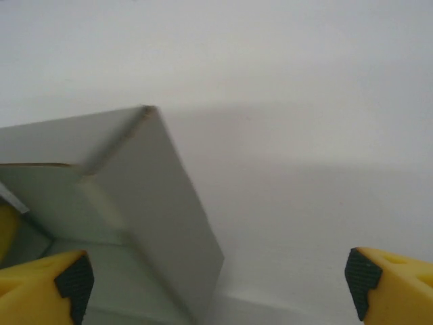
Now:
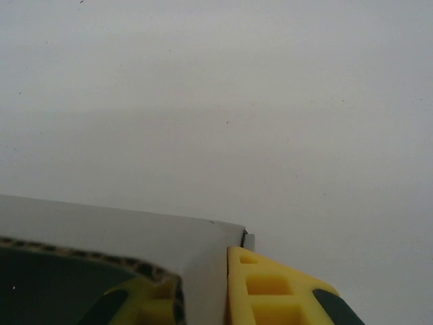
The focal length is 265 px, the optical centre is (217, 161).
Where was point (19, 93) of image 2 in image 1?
[69, 80]
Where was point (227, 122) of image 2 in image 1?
[248, 119]
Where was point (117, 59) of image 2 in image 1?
[155, 52]
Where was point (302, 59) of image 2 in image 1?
[338, 58]
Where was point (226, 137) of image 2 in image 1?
[244, 133]
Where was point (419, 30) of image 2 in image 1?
out of view
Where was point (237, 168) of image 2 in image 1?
[250, 165]
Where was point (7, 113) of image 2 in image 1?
[57, 97]
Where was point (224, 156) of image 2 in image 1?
[239, 152]
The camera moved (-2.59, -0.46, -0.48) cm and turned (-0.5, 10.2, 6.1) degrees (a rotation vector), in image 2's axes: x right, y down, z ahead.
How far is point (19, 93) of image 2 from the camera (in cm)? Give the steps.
Same point in image 1: (69, 80)
Lens distortion: small
Without the rotation = (69, 80) rotated by (0.5, -10.2, -6.1) degrees = (-11, 88)
Disparity in x = -11 - 19 = -30 px
Pixels from centre = -11 - 217 = -228 px
Depth = (focal length × move right - pixels from centre × move ahead) / disparity = (265 × (-2.59) - (-228) × (-0.48)) / (-30) = (-686.35 - 109.44) / (-30) = -795.79 / (-30) = 26.5 cm
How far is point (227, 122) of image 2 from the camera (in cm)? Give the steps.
Same point in image 1: (248, 119)
Lens distortion: small
Without the rotation = (248, 119) rotated by (0.5, -10.2, -6.1) degrees = (196, 116)
Disparity in x = 196 - 227 = -31 px
Pixels from centre = 196 - 217 = -21 px
Depth = (focal length × move right - pixels from centre × move ahead) / disparity = (265 × (-2.59) - (-21) × (-0.48)) / (-31) = (-686.35 - 10.08) / (-31) = -696.43 / (-31) = 22.5 cm
